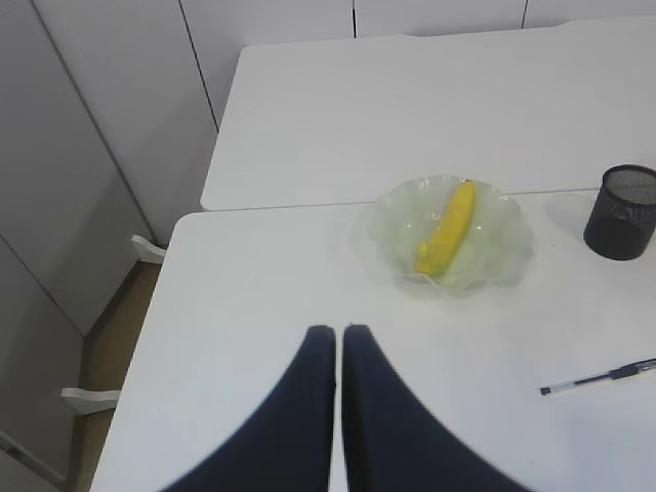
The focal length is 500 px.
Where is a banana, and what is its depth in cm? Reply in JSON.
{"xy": [446, 228], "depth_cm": 70.1}
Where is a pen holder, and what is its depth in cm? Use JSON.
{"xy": [622, 213], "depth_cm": 64.5}
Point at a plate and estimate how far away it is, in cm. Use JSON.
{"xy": [400, 236], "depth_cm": 73.8}
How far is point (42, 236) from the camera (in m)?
1.270
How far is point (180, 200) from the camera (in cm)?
163.6
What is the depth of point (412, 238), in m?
0.745
